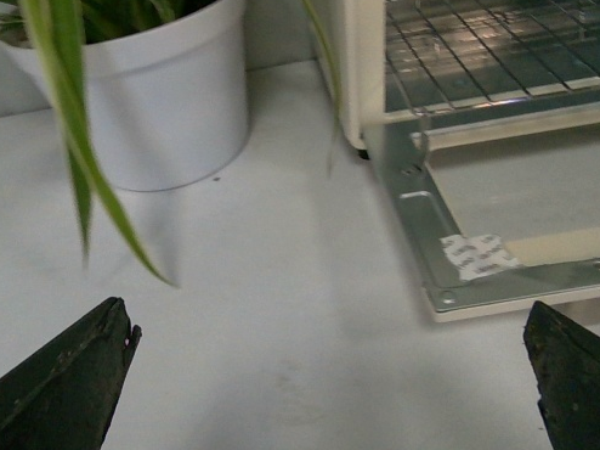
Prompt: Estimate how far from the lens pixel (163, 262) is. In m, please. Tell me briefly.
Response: In this image, the depth of pixel (163, 262) is roughly 0.318 m.

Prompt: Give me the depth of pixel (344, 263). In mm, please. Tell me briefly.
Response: The camera is separated from pixel (344, 263) by 301 mm.

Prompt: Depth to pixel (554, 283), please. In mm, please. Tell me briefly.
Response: Pixel (554, 283) lies at roughly 220 mm from the camera.

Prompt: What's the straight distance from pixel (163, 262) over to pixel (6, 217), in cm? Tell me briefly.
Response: distance from pixel (163, 262) to pixel (6, 217) is roughly 16.1 cm

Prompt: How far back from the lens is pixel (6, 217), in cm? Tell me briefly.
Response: Pixel (6, 217) is at a depth of 37.8 cm.

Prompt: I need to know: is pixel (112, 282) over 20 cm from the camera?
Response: yes

